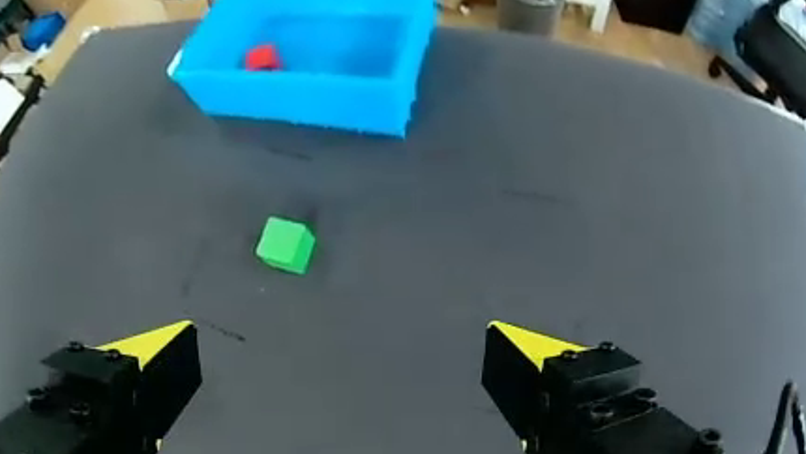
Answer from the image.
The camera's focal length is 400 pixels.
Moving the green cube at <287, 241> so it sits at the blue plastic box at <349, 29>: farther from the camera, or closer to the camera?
farther

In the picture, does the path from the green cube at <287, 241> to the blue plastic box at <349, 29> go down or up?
up

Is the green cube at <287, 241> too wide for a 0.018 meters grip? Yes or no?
Yes

